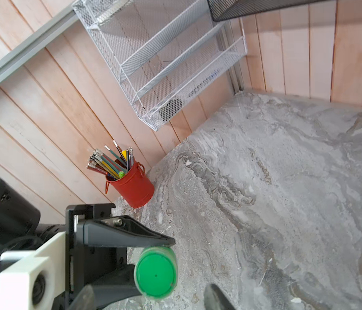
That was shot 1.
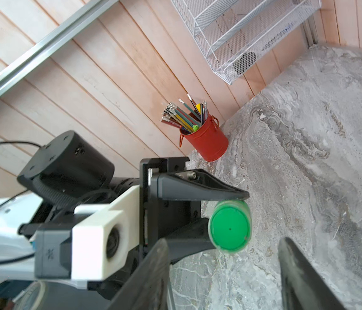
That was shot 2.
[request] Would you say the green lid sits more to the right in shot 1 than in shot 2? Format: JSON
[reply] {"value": "no"}
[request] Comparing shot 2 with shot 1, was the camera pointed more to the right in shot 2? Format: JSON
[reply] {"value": "no"}
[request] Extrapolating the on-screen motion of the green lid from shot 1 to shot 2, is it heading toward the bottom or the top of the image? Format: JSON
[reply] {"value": "the top"}
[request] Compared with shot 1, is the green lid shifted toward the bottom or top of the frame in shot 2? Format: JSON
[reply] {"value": "top"}
